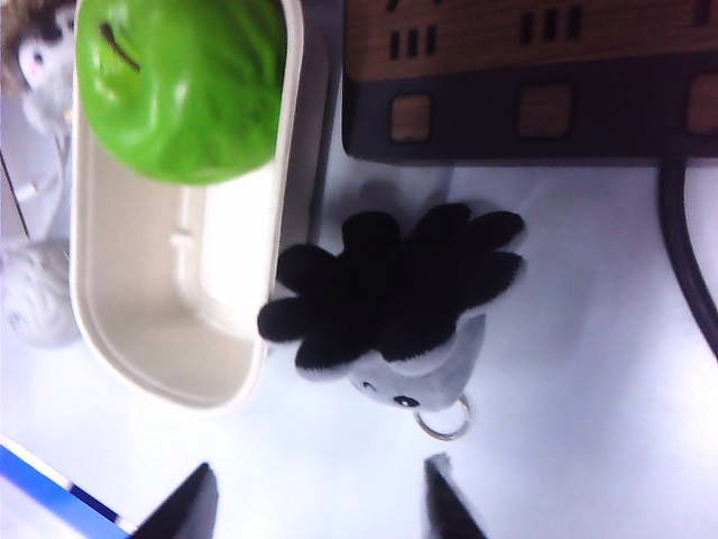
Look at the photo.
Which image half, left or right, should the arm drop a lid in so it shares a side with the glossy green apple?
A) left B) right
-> A
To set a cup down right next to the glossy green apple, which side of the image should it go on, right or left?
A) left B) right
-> A
